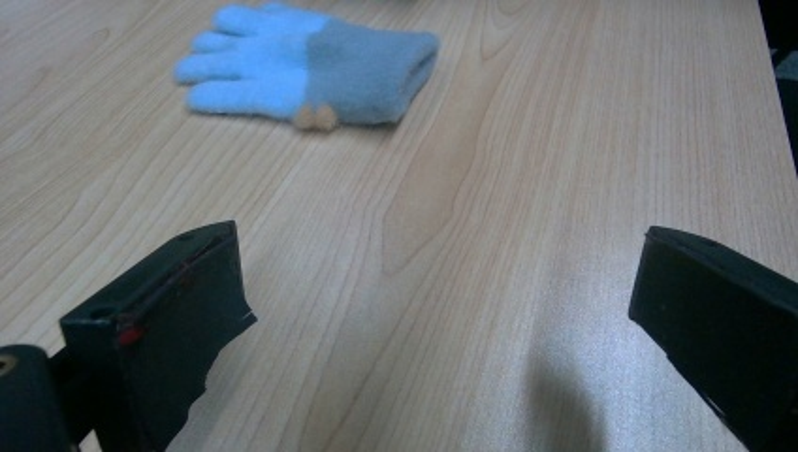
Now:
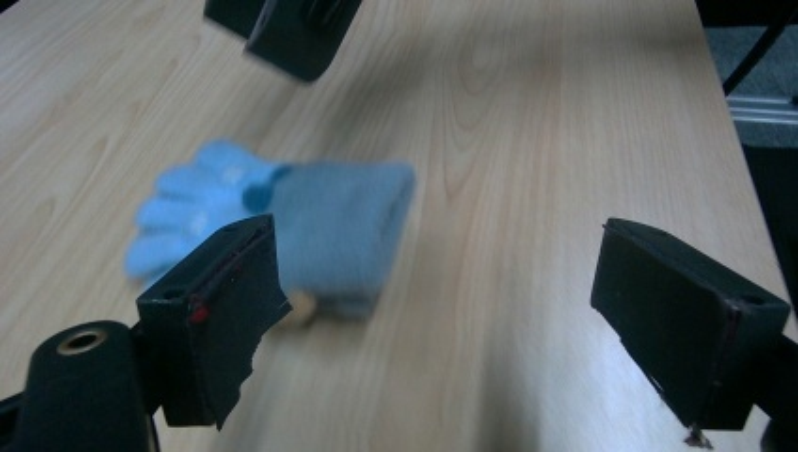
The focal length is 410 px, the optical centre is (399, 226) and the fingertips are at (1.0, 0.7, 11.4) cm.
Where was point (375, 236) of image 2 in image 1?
[404, 73]
